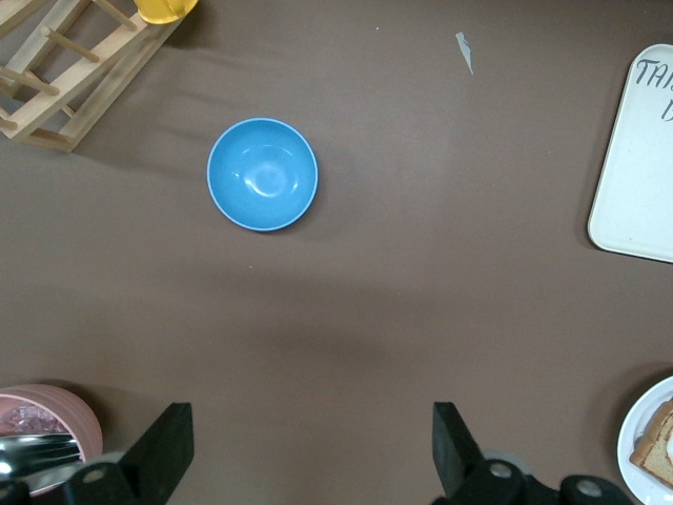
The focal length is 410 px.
Q1. Imagine arms parked at each side of the frame. Which arm, right or left, would need to stretch less to reach the white plate at (632,213)?
1. right 2. left
A1. 1

Q2. If this photo were mirrored side-to-side, on which side of centre would the white plate at (632,213) be: left or right?
1. right 2. left
A2. 2

